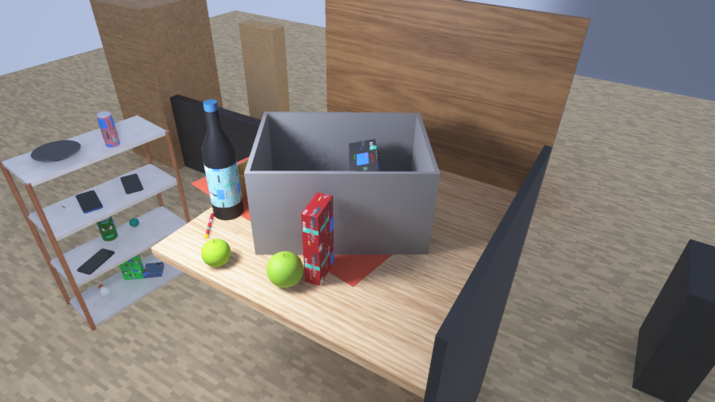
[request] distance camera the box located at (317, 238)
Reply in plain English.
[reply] It's about 0.917 m away.
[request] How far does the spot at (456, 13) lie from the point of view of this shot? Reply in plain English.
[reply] The camera is 1.205 m from the spot at (456, 13).
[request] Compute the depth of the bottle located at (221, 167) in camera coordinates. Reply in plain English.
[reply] Close to 1.085 m.
